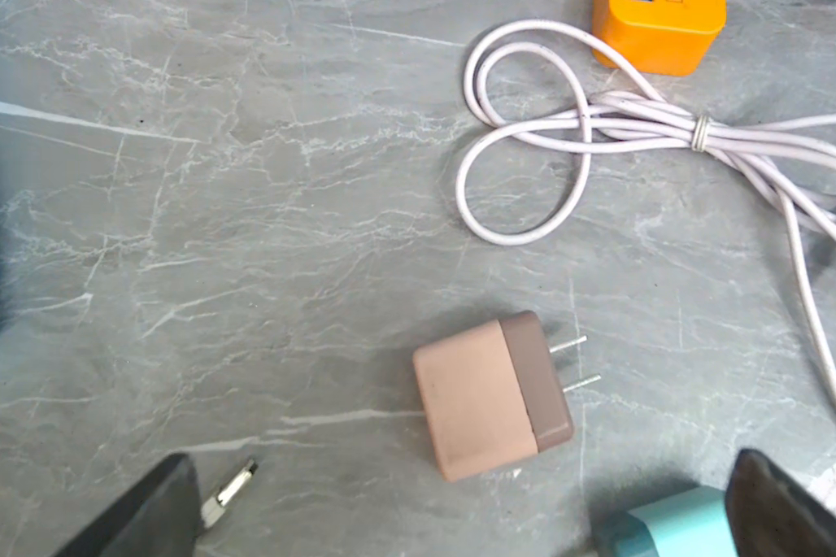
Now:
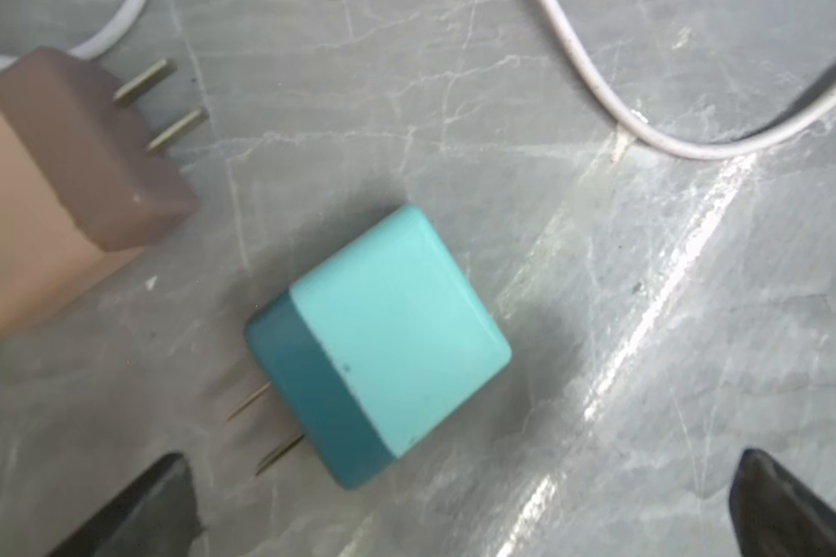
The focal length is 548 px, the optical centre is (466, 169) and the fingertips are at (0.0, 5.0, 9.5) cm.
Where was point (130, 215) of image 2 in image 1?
[558, 434]
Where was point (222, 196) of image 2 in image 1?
[578, 429]
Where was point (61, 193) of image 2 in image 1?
[528, 407]
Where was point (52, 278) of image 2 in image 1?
[508, 458]
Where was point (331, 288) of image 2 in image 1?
[675, 535]
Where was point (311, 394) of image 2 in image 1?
out of view
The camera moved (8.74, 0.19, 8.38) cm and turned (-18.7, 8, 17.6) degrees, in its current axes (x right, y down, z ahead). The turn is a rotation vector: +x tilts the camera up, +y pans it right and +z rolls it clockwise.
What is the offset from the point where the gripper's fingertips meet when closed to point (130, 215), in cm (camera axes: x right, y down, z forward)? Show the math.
Same point in image 1: (558, 434)
Lens distortion: small
With the camera's turn undone = (558, 434) rotated by (18.7, -8, -17.6) degrees = (519, 213)
Shift in x = 519 - 130 = 389 px
Pixels from centre = 519 - 466 = 53 px
Depth = (focal length * move right - pixels from centre * move ahead) / shift = (548 * 8.74 - 53 * 8.38) / 389 = (4789.52 - 444.14) / 389 = 4345.38 / 389 = 11.2 cm
Right of the camera = (x - centre x) * depth / focal length = (130 - 466) * 11.2 / 548 = -6.9 cm
Down from the camera = (y - centre y) * depth / focal length = (215 - 169) * 11.2 / 548 = 0.9 cm
From the fingertips = (right, down, depth) - fingertips = (-6.9, 0.9, 11.2) - (0.0, 5.0, 9.5) = (-6.9, -4.1, 1.7) cm
Between the fingers? no
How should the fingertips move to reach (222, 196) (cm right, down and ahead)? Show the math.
Same point in image 1: (578, 429)
Lens distortion: small
With the camera's turn undone = (578, 429) rotated by (18.7, -8, -17.6) degrees = (534, 203)
Shift in x = 534 - 222 = 312 px
Pixels from centre = 534 - 466 = 68 px
Depth = (focal length * move right - pixels from centre * move ahead) / shift = (548 * 8.74 - 68 * 8.38) / 312 = (4789.52 - 569.84) / 312 = 4219.68 / 312 = 13.5 cm
Right of the camera = (x - centre x) * depth / focal length = (222 - 466) * 13.5 / 548 = -6.0 cm
Down from the camera = (y - centre y) * depth / focal length = (196 - 169) * 13.5 / 548 = 0.7 cm
From the fingertips = (right, down, depth) - fingertips = (-6.0, 0.7, 13.5) - (0.0, 5.0, 9.5) = (-6.0, -4.3, 4.0) cm
Between the fingers? no
